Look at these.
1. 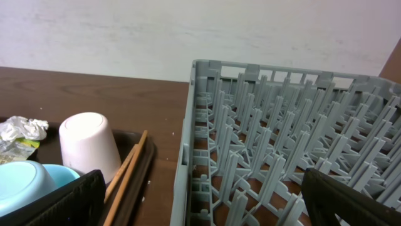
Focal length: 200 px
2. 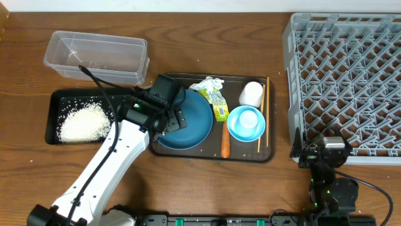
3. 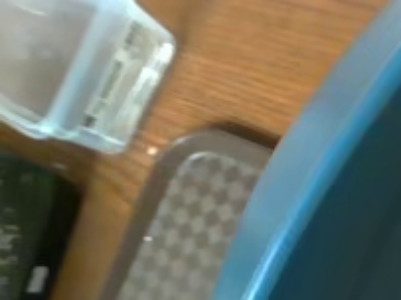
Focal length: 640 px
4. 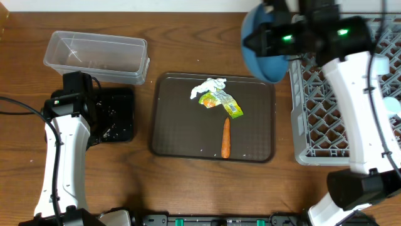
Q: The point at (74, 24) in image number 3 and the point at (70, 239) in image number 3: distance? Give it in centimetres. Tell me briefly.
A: It's about 20.2 centimeters.
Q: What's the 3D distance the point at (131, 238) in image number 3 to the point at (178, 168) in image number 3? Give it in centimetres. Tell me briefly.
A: Close to 6.7 centimeters.
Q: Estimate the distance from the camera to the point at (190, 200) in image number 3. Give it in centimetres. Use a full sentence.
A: The point at (190, 200) in image number 3 sits about 49.2 centimeters away.
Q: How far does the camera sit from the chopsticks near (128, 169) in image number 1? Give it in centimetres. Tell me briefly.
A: About 28.9 centimeters from the camera.
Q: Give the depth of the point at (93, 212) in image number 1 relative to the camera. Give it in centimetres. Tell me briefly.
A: It's about 8.6 centimeters away.
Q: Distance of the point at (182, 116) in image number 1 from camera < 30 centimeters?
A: no
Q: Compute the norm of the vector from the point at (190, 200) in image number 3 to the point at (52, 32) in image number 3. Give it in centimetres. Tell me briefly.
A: Somewhere around 23.9 centimeters.
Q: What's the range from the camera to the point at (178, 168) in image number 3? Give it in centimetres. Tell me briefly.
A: Around 50.6 centimeters.
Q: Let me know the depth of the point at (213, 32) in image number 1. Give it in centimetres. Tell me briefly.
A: That's 54.6 centimeters.
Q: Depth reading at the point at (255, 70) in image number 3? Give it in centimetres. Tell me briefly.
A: That's 49.6 centimeters.
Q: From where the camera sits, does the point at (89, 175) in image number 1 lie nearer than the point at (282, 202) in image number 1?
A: yes
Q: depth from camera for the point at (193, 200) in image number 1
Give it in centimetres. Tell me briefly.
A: 26.6 centimeters or so.
